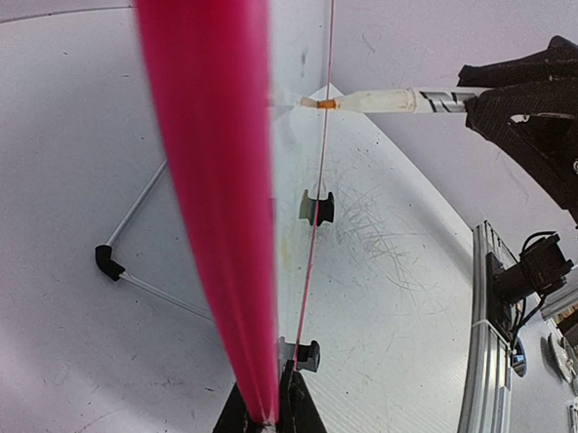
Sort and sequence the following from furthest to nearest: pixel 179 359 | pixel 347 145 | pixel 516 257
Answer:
pixel 516 257 → pixel 347 145 → pixel 179 359

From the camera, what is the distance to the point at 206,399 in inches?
7.28

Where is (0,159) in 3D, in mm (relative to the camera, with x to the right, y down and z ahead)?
(-217, -43, 182)

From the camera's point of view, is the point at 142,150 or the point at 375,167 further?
the point at 375,167

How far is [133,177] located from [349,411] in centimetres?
25.9

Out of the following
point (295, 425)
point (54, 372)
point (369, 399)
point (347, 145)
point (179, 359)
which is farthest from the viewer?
point (347, 145)

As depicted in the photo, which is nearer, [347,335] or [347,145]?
[347,335]

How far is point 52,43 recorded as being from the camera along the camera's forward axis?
0.275 m

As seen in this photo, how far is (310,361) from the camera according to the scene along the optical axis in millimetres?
222

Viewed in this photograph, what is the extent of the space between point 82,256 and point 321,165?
305mm

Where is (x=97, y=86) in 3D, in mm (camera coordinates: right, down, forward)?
(-194, -133, 281)

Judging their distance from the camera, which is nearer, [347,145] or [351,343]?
[351,343]

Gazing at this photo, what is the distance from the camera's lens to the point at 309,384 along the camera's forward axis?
232 millimetres

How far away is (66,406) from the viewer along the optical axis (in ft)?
0.440

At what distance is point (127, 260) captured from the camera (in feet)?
0.687

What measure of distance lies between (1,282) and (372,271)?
1.114 ft

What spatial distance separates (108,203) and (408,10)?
2.021ft

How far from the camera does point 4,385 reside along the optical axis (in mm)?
117

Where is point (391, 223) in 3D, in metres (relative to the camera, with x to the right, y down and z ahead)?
(0.139, 0.010, 0.438)

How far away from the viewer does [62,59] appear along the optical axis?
27.3 centimetres

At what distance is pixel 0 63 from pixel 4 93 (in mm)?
52

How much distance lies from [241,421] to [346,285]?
263 mm

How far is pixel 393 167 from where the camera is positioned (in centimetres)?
56.4
